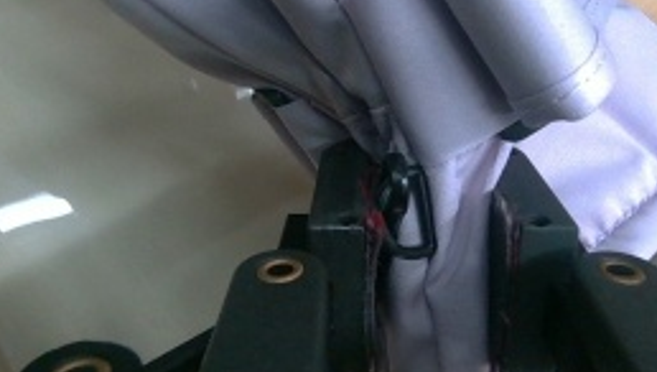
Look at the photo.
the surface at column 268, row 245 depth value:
0.194 meters.
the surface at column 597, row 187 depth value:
0.110 meters.
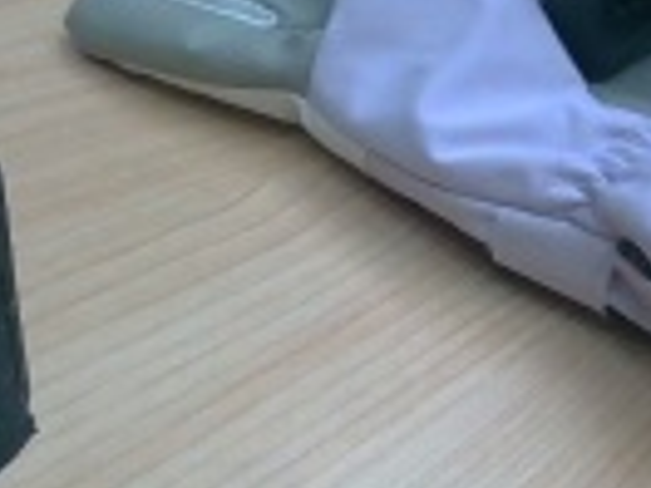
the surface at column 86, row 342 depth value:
0.206 meters.
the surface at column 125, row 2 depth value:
0.293 meters.
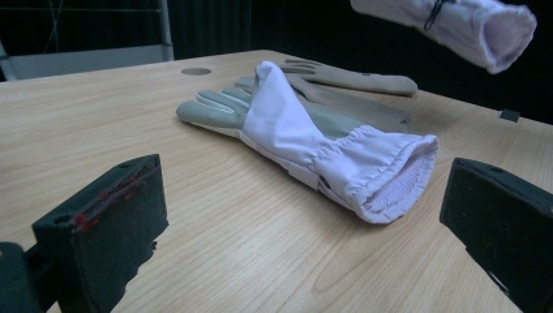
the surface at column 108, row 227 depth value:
0.061 meters.
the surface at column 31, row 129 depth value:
0.268 meters.
